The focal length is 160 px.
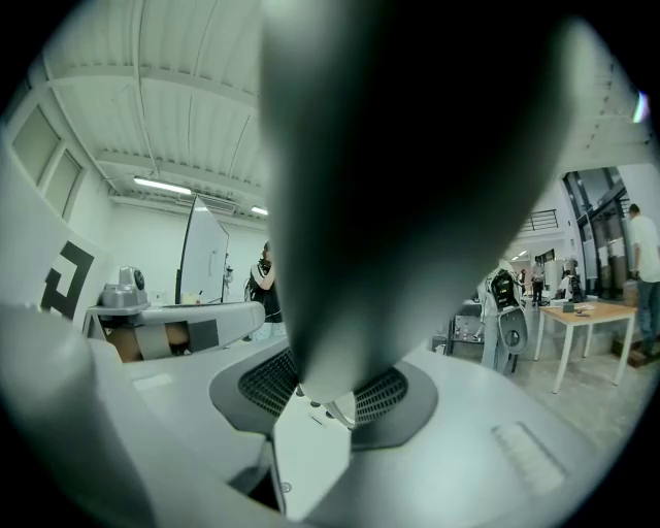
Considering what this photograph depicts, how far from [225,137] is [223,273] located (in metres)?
1.825

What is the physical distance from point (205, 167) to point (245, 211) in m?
1.735

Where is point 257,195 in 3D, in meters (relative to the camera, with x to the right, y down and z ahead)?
(-1.337, -1.210, 2.693)

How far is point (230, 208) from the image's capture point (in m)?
3.133

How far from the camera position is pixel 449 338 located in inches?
67.38

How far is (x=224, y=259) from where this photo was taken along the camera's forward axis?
190.4 centimetres

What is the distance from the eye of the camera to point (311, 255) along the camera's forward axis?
5.5 centimetres

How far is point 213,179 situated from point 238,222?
1.493 m

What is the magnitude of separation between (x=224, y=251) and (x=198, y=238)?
3.010 ft

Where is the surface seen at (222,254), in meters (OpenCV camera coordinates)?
(-1.367, -0.064, 1.796)

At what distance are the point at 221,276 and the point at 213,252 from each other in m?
0.478

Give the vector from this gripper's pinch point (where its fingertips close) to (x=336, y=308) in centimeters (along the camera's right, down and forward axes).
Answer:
(1.0, -3.4, -4.9)

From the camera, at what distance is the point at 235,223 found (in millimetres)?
3552

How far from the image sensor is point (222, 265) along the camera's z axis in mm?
1828

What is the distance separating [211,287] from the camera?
56.28 inches

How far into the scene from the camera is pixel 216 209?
3.035 meters

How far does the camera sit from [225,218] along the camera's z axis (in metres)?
3.317

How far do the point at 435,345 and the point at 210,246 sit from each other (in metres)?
3.225

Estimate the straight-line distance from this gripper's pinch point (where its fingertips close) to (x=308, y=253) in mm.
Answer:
75

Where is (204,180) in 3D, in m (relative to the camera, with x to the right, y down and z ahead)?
(-2.088, -1.328, 2.075)
